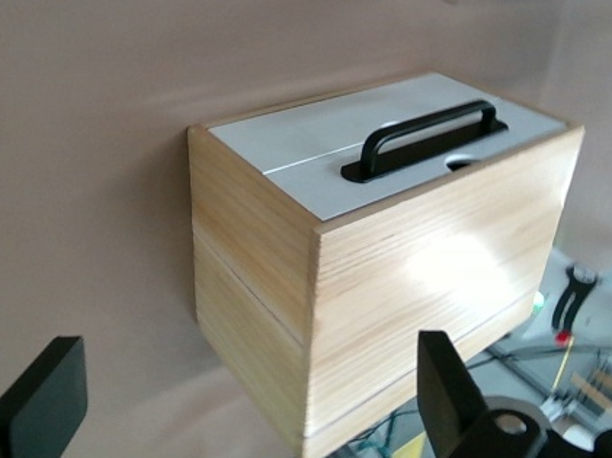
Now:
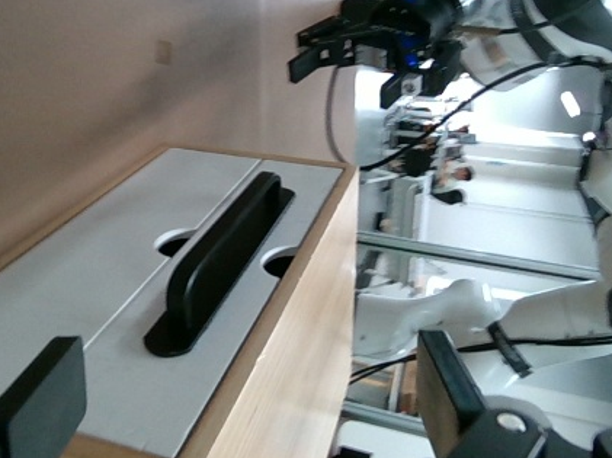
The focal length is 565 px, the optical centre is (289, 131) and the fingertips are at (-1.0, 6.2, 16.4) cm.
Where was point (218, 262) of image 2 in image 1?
[415, 147]
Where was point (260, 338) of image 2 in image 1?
[411, 194]
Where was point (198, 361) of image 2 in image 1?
[366, 189]
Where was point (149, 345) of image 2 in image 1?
[342, 171]
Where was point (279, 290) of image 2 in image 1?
[446, 177]
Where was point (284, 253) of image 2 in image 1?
[467, 160]
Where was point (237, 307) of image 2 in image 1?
[411, 174]
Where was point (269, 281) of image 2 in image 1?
[444, 170]
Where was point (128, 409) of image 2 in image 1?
[313, 193]
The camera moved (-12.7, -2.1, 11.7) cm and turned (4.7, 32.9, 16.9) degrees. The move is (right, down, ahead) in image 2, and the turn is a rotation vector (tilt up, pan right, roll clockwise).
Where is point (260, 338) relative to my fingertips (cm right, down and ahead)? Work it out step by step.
In image 1: (411, 194)
Lens distortion: small
Without the rotation = (411, 194) rotated by (-4.7, -32.9, -16.9) degrees = (102, 255)
Disparity in x = 102 − 260 = -158 px
Pixels from centre = 102 − 289 = -187 px
Depth = (focal length × move right − pixels from centre × move ahead) ÷ disparity = (565 × (-12.7) − (-187) × 11.7) ÷ (-158) = (-7175.5 − (-2187.9)) ÷ (-158) = -4987.6 ÷ (-158) = 31.6 cm
Right of the camera = (x − centre x) × depth ÷ focal length = (260 − 289) × 31.6 ÷ 565 = -1.6 cm
Down from the camera = (y − centre y) × depth ÷ focal length = (338 − 131) × 31.6 ÷ 565 = 11.6 cm
Offset = (right, down, depth) − fingertips = (-1.6, 11.6, 31.6) − (-1.0, 6.2, 16.4) = (-0.6, 5.4, 15.2) cm
Between the fingers? no
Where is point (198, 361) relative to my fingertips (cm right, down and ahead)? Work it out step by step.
In image 1: (366, 189)
Lens distortion: small
Without the rotation = (366, 189) rotated by (-4.7, -32.9, -16.9) degrees = (52, 268)
Disparity in x = 52 − 198 = -146 px
Pixels from centre = 52 − 289 = -237 px
Depth = (focal length × move right − pixels from centre × move ahead) ÷ disparity = (565 × (-12.7) − (-237) × 11.7) ÷ (-146) = (-7175.5 − (-2772.9)) ÷ (-146) = -4402.6 ÷ (-146) = 30.2 cm
Right of the camera = (x − centre x) × depth ÷ focal length = (198 − 289) × 30.2 ÷ 565 = -4.9 cm
Down from the camera = (y − centre y) × depth ÷ focal length = (361 − 131) × 30.2 ÷ 565 = 12.3 cm
Offset = (right, down, depth) − fingertips = (-4.9, 12.3, 30.2) − (-1.0, 6.2, 16.4) = (-3.9, 6.1, 13.8) cm
Between the fingers? no
